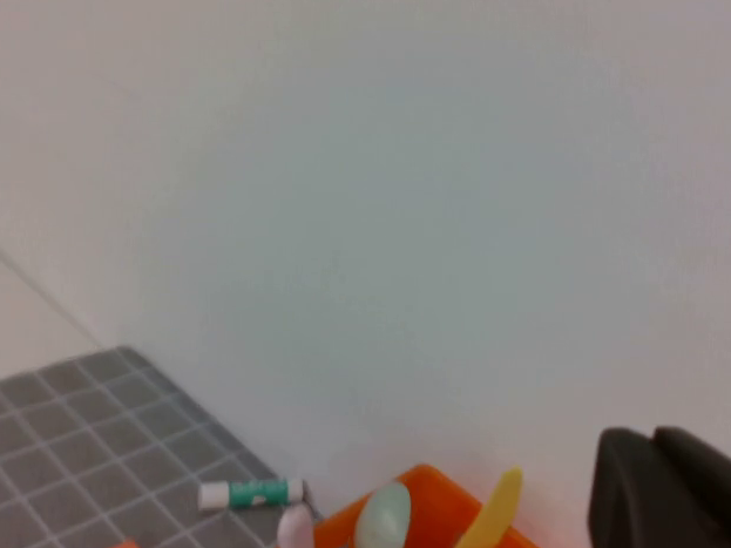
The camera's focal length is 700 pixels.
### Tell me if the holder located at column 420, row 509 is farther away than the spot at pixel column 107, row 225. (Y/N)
N

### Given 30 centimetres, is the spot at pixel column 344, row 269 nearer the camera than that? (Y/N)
N

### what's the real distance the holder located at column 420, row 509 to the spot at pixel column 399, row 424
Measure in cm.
My estimate is 6.2 centimetres.

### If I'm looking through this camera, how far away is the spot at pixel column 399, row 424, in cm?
Looks like 53.0 centimetres.

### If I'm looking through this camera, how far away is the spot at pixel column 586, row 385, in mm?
Maybe 425 millimetres.

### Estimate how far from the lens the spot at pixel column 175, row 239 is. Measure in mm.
Roughly 651 millimetres from the viewpoint.

